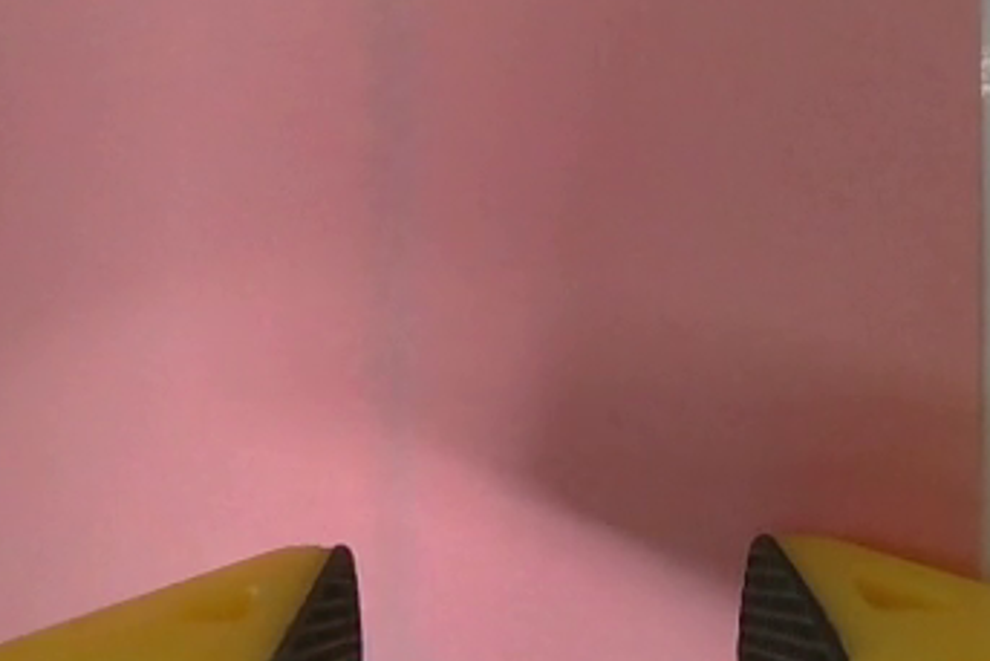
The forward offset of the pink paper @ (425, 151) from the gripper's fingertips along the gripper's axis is 2.7 cm.
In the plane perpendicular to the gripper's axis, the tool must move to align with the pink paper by 1.2 cm left and 2.8 cm up.
